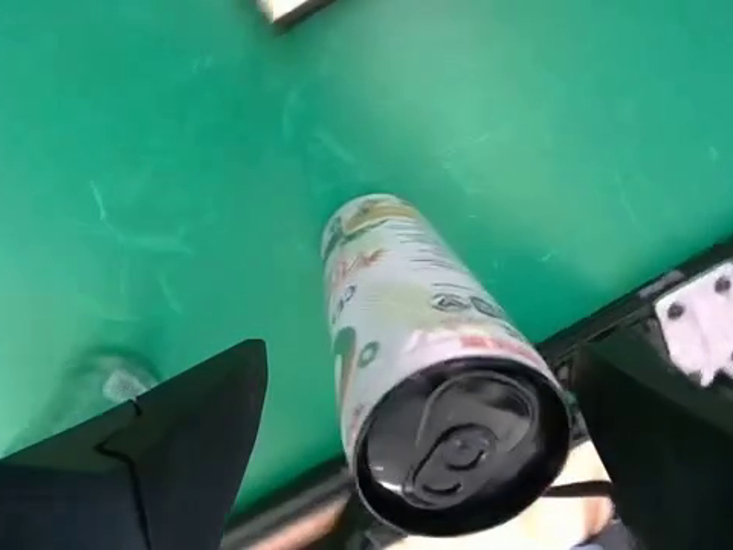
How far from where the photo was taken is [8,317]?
0.842ft

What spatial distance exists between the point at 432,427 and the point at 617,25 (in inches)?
9.12

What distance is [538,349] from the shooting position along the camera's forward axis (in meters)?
0.301

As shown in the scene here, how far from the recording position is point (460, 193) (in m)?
0.266

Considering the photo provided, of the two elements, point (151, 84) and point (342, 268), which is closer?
point (342, 268)

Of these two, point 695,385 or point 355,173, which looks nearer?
point 695,385

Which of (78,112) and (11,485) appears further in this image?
(78,112)

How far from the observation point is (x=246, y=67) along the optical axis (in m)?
0.228

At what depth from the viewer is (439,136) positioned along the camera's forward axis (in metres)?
0.253

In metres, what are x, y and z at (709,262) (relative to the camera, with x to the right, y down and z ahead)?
(0.206, -0.008, 0.291)

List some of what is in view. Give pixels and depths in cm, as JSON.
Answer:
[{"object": "pale printed can", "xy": [416, 359], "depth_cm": 11.3}]

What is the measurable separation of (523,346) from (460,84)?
0.544ft

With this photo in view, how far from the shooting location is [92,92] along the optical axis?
223mm

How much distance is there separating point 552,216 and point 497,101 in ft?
0.241

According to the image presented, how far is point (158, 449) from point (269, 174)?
0.651 feet

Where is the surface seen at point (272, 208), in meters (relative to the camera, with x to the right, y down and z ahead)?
(-0.048, -0.034, 0.255)

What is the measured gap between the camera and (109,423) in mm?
68

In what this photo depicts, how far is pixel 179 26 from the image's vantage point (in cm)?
21.8
